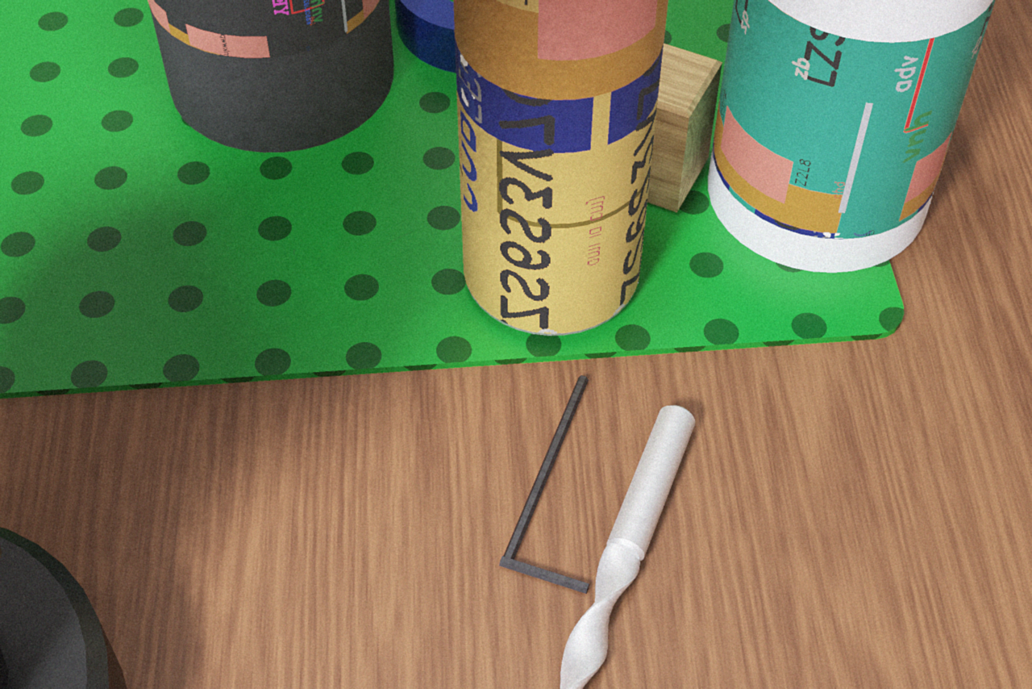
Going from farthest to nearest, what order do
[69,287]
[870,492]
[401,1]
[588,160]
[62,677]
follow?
1. [401,1]
2. [69,287]
3. [870,492]
4. [588,160]
5. [62,677]

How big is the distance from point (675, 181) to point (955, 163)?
0.10m

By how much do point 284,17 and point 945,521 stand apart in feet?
0.78

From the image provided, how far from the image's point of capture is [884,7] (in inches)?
14.73

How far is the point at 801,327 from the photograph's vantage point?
441 millimetres

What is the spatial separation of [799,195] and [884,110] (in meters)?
0.04

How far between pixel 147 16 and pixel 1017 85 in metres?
0.30

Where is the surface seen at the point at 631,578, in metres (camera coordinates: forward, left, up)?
(0.384, -0.030, -0.060)

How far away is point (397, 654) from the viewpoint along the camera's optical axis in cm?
37.8

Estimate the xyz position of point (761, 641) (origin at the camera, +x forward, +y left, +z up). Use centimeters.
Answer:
(38.1, -6.3, -7.6)

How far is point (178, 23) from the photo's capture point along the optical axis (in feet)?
1.48

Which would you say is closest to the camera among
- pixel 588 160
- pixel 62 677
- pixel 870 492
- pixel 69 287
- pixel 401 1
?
pixel 62 677

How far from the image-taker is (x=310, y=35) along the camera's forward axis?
45.1cm

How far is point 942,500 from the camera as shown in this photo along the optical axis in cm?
40.7

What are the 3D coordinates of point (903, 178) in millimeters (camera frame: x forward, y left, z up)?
(426, -111, 47)

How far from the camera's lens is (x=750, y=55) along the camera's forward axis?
0.41 metres

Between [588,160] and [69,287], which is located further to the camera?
[69,287]

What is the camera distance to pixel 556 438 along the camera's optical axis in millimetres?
416

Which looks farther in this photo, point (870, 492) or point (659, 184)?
point (659, 184)

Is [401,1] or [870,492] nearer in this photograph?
[870,492]

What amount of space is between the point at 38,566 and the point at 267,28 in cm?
17.7

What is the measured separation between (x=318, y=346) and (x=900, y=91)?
178mm

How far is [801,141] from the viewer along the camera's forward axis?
416 millimetres
